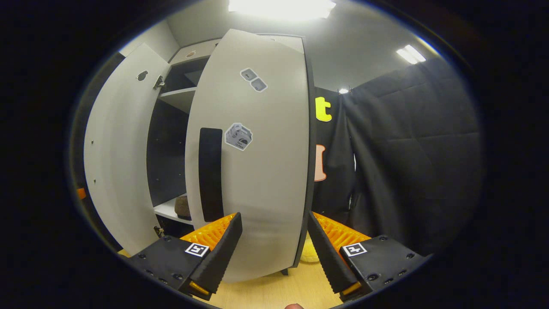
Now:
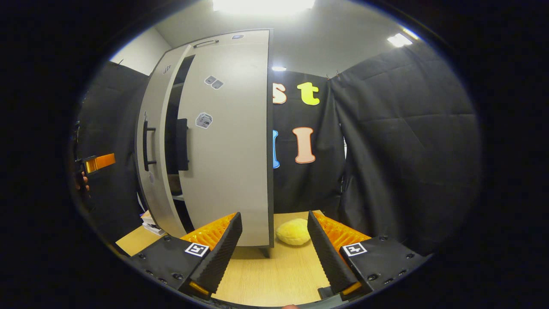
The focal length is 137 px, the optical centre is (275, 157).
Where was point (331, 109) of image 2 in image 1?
[343, 126]
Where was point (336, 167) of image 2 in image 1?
[346, 185]
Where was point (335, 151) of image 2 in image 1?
[346, 169]
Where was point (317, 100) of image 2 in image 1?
[329, 116]
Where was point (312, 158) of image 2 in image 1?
[323, 176]
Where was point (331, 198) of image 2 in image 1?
[339, 215]
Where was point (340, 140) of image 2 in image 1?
[350, 158]
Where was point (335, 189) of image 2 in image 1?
[343, 206]
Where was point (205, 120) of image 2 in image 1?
[241, 137]
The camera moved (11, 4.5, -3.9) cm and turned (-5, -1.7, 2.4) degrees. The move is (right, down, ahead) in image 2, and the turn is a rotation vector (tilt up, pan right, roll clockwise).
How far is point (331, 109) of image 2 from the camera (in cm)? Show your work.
Same point in image 1: (343, 126)
Lens distortion: too large to triangulate
Depth by eye: about 103.1 cm
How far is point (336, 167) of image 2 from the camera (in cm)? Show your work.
Same point in image 1: (346, 185)
Lens distortion: too large to triangulate
Depth by eye: about 99.4 cm
